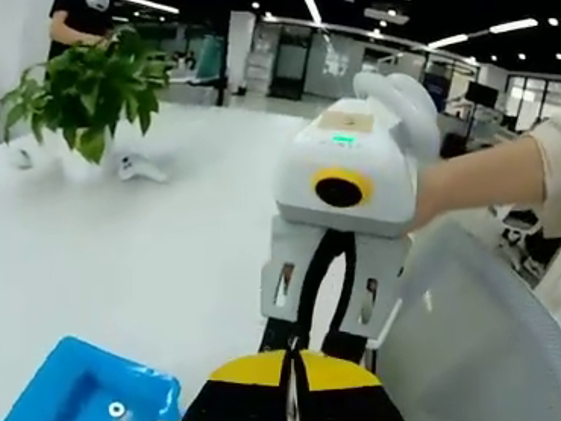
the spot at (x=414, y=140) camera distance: 0.142 meters.
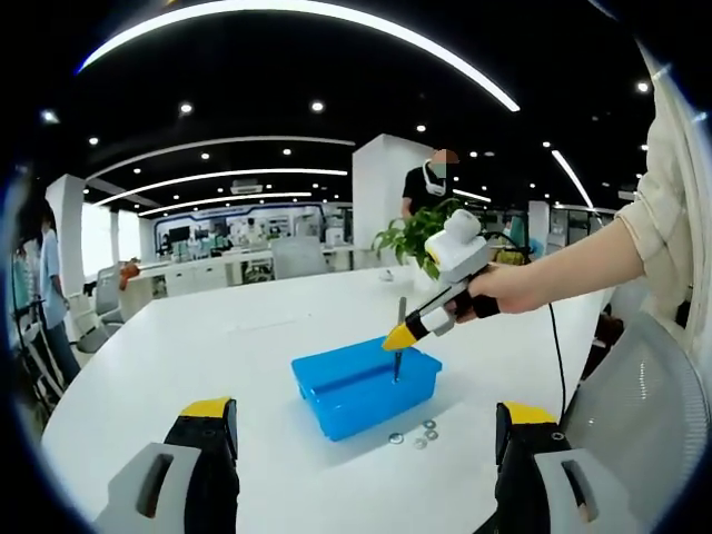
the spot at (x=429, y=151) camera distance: 2.996 meters.
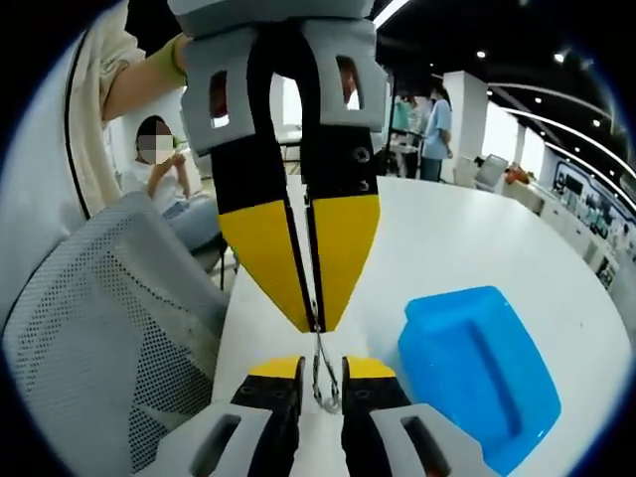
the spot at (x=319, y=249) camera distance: 0.065 meters.
